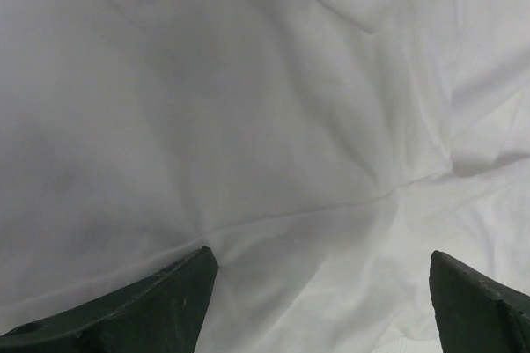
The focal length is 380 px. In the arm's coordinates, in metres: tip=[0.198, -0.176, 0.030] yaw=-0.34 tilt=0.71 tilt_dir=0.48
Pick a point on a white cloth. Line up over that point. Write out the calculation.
White cloth: pixel (165, 127)
Where the gripper would land: (288, 234)
Offset right in the picture: about -0.046 m
Offset up in the picture: about 0.052 m
Picture right, in the arm's axes = (cos(yaw), sin(yaw)) = (cos(-0.34), sin(-0.34)) = (0.943, -0.333)
Picture up, in the arm's axes = (-sin(yaw), cos(yaw)) = (0.333, 0.943)
Move = offset right * picture right + offset up * picture up = -0.046 * (0.943, -0.333) + 0.052 * (0.333, 0.943) = (-0.026, 0.064) m
Goal = tip + move = (0.198, -0.176) + (-0.026, 0.064) = (0.172, -0.112) m
Length of the move = sqrt((-0.026)^2 + 0.064^2) = 0.069 m
Lined up before the move (within 0.02 m)? 0.069 >= 0.02, so no
